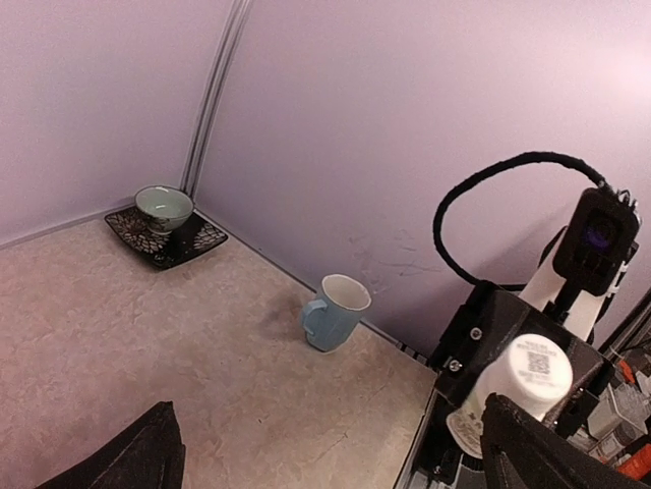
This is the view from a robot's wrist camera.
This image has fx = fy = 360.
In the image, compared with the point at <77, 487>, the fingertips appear higher.
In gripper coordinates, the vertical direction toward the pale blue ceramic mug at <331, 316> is down.
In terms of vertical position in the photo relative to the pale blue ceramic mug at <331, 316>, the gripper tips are further down.
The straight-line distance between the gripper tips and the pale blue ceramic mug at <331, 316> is 0.44 m.
